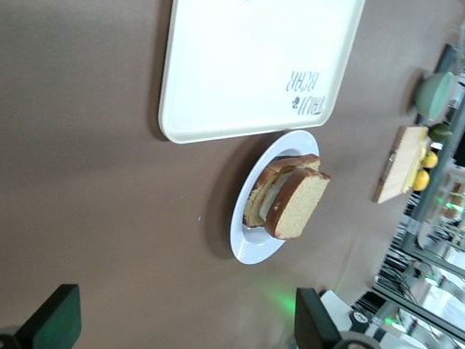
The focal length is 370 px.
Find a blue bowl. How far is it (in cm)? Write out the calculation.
Location: (431, 95)
Endpoints: (424, 117), (438, 73)
Size in pixels = sqrt((438 - 424)**2 + (117 - 73)**2) = 46 px
Real size ~ 11.8 cm
Depth = focal length * real size / size in pixels = 370 * 11.8 / 46 = 94.9 cm
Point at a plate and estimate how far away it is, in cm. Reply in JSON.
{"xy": [252, 245], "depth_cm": 56.1}
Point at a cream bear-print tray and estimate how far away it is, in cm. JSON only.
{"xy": [267, 9], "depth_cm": 42.7}
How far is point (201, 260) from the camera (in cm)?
52.3
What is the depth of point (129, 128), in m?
0.35
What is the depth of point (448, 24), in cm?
98.8
